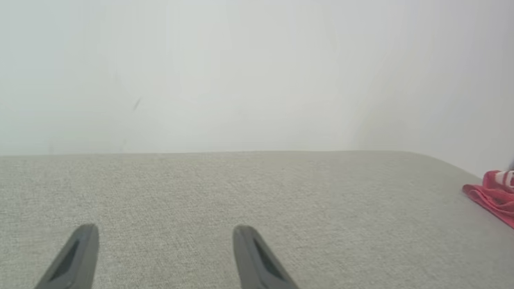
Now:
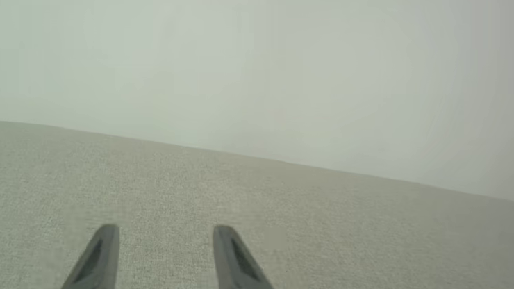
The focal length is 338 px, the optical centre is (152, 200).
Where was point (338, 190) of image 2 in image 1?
[190, 197]
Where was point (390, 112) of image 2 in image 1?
[241, 68]
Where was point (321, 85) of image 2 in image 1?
[156, 43]
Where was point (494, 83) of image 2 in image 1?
[341, 22]
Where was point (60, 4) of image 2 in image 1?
out of view
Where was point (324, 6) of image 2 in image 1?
out of view
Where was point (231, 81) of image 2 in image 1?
[33, 47]
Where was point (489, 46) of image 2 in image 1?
out of view
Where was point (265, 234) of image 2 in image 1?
out of view
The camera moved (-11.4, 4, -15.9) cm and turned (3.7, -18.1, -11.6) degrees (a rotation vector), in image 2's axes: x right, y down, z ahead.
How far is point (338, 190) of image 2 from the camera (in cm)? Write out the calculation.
In image 1: (190, 197)
Lens distortion: small
Corrected for the turn = (190, 197) rotated by (-3.7, 18.1, 11.6) degrees = (303, 240)
Shift in y = 240 - 190 = 50 px
Pixels from centre = 240 - 200 = 40 px
Depth = (focal length * move down - pixels from centre * move ahead) / shift = (338 * 4 - 40 * (-15.9)) / 50 = (1352 - (-636)) / 50 = 1988 / 50 = 39.8 cm
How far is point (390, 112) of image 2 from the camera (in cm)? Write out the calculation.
In image 1: (241, 68)
Lens distortion: small
Corrected for the turn = (241, 68) rotated by (-3.7, 18.1, 11.6) degrees = (394, 108)
Shift in x = 394 - 390 = 4 px, too small to triangulate
Depth by eye ≈ 61.8 cm
